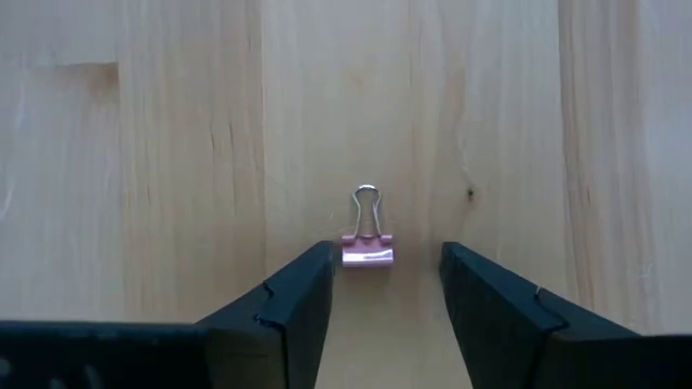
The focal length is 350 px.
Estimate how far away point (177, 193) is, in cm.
11.5
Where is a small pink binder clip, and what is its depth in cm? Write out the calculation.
Location: (369, 249)
Opposite edges: (367, 185), (367, 266)
Span in the image = 266 - 185 = 81 px
Actual span ≈ 2.6 cm
Depth = focal length · actual span / span in the image = 350 · 2.6 / 81 = 11.2 cm
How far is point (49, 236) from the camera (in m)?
0.12
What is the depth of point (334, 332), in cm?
11.1
